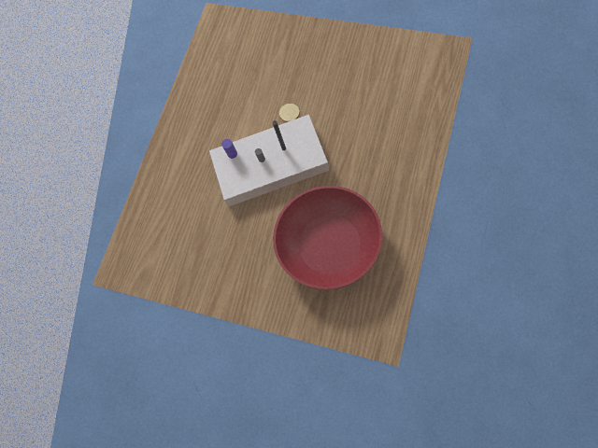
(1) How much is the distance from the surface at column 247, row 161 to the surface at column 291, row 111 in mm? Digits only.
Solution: 76
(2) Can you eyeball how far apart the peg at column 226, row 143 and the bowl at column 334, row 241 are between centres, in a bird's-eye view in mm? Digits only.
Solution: 132
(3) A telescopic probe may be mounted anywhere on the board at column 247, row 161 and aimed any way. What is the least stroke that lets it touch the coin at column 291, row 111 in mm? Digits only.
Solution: 9
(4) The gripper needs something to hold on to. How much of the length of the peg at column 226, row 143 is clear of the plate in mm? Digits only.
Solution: 21
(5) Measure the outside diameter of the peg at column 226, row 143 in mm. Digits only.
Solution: 10
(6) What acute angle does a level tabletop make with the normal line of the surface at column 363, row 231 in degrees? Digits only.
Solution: 54
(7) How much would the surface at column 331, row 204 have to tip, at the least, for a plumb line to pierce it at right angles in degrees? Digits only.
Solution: 41
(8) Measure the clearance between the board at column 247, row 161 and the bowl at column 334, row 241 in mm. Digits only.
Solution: 26
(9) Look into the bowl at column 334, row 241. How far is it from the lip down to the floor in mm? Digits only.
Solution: 23
